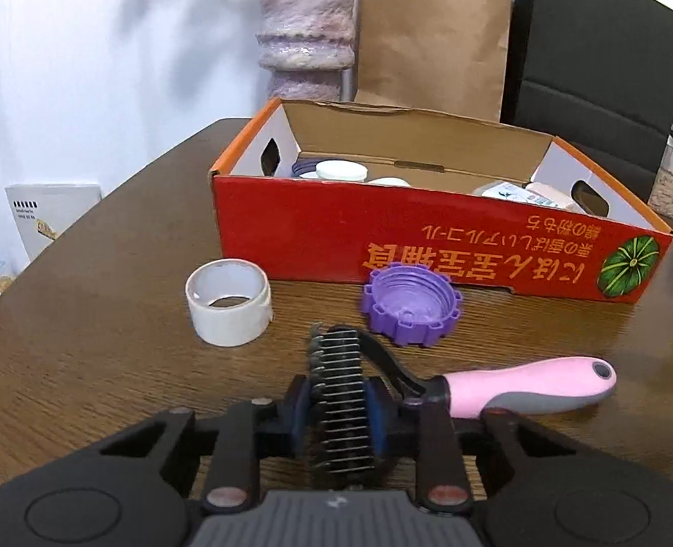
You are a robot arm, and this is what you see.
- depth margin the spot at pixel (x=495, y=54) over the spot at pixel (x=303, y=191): 8.6 inches
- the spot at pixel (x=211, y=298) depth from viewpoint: 8.2 inches
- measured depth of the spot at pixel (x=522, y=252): 8.5 inches
